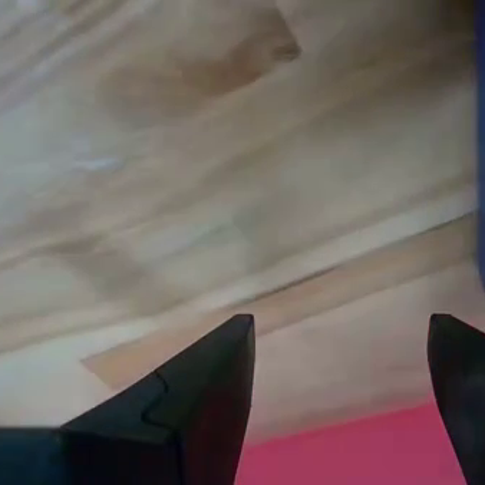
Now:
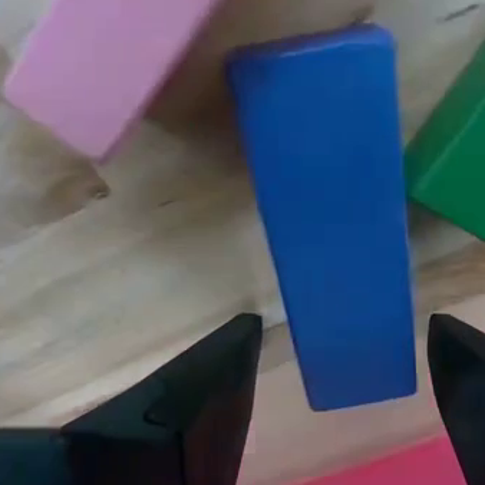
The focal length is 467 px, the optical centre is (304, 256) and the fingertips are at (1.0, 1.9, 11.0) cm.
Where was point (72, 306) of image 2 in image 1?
[240, 190]
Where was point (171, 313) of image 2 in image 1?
[342, 201]
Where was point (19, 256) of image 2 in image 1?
[194, 131]
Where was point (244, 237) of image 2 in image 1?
[447, 112]
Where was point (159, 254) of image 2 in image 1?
[343, 129]
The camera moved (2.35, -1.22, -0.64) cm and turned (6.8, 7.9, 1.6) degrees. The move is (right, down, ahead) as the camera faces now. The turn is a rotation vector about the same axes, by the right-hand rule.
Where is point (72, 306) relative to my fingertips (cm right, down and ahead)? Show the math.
Match in image 1: (240, 190)
Lens distortion: small
Without the rotation = (240, 190) rotated by (-6.8, -7.9, -1.6) degrees = (172, 248)
Disparity in x = 172 - 72 = 100 px
Pixels from centre = 172 - 304 = -132 px
Depth = (focal length * move right - pixels from centre * move ahead) / disparity = (467 * 2.35 - (-132) * (-0.64)) / 100 = (1097.45 - 84.48) / 100 = 1012.97 / 100 = 10.1 cm
Right of the camera = (x - centre x) * depth / focal length = (72 - 304) * 10.1 / 467 = -5.0 cm
Down from the camera = (y - centre y) * depth / focal length = (306 - 256) * 10.1 / 467 = 1.1 cm
Offset = (right, down, depth) - fingertips = (-5.0, 1.1, 10.1) - (1.0, 1.9, 11.0) = (-6.0, -0.8, -0.9) cm
Would the fingertips close on that exact spot? no
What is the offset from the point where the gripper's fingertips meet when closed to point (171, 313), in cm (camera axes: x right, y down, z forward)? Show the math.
Match in image 1: (342, 201)
Lens distortion: small
Without the rotation = (342, 201) rotated by (-6.8, -7.9, -1.6) degrees = (277, 257)
Disparity in x = 277 - 171 = 106 px
Pixels from centre = 277 - 304 = -27 px
Depth = (focal length * move right - pixels from centre * move ahead) / disparity = (467 * 2.35 - (-27) * (-0.64)) / 106 = (1097.45 - 17.28) / 106 = 1080.17 / 106 = 10.2 cm
Right of the camera = (x - centre x) * depth / focal length = (171 - 304) * 10.2 / 467 = -2.9 cm
Down from the camera = (y - centre y) * depth / focal length = (313 - 256) * 10.2 / 467 = 1.2 cm
Offset = (right, down, depth) - fingertips = (-2.9, 1.2, 10.2) - (1.0, 1.9, 11.0) = (-3.9, -0.7, -0.8) cm
Would the fingertips close on that exact spot? maybe
